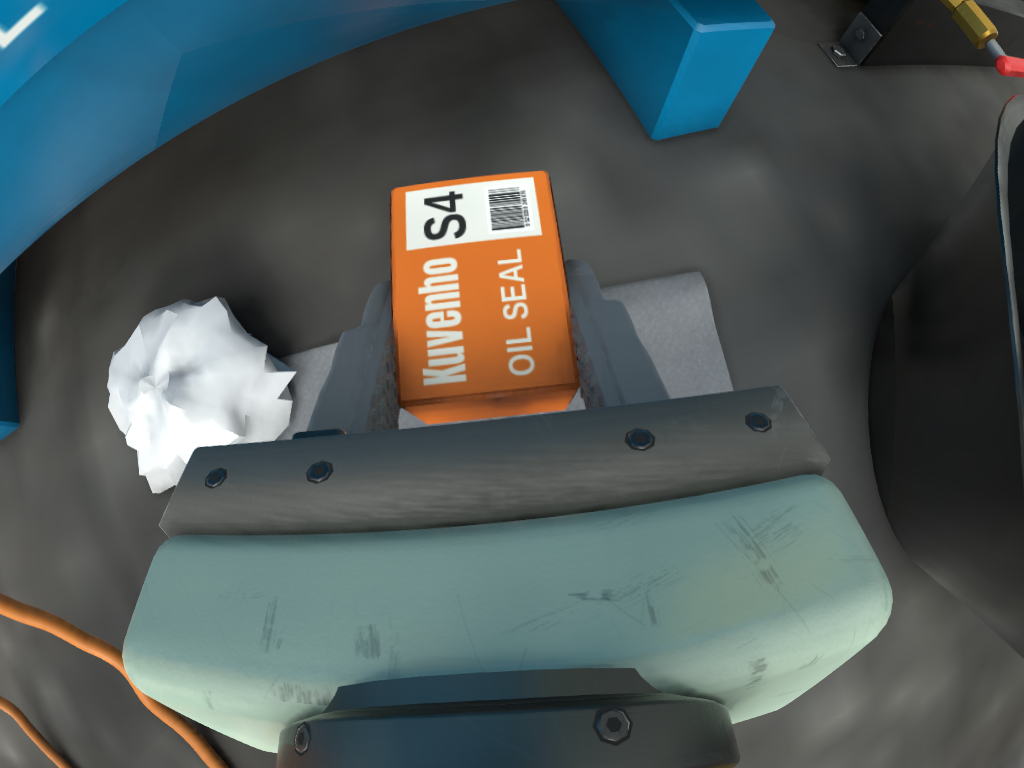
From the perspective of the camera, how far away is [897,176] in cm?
29.9

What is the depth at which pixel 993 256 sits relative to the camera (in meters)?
0.131

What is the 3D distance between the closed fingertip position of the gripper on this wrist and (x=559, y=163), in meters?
0.183

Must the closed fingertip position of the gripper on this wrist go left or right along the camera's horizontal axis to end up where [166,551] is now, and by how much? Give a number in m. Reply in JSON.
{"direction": "left", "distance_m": 0.044}

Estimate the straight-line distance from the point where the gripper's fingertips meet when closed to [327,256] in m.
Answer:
0.176

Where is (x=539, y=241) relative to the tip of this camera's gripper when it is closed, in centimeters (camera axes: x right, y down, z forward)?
(1.8, -1.1, -2.5)

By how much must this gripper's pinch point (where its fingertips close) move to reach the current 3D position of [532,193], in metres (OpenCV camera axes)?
(0.016, -0.028, -0.021)

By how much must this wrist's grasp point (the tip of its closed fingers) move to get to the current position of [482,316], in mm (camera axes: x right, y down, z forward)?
(2, 11, -29)

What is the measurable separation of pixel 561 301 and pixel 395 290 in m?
0.047

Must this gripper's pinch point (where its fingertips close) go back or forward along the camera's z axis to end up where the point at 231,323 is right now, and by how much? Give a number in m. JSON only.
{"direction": "forward", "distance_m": 0.081}

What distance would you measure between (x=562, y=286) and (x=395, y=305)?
4.7cm

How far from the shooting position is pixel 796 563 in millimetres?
52

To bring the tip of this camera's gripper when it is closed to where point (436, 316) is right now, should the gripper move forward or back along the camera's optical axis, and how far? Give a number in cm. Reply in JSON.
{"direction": "back", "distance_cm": 2.9}

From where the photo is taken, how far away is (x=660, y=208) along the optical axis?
0.959ft

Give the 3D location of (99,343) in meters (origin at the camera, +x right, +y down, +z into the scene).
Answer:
(-0.322, -0.032, 0.285)

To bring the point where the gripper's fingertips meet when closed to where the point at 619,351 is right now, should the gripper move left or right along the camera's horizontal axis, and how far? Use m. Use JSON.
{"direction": "right", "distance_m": 0.035}

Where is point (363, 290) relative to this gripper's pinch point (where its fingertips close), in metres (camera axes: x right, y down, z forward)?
(-0.081, -0.028, 0.126)

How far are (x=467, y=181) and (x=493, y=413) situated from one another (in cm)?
7.4

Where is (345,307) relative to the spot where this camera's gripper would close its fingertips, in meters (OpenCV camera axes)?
(-0.092, -0.017, 0.124)

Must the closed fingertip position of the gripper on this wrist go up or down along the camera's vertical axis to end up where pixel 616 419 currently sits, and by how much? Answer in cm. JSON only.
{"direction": "down", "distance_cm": 3.5}
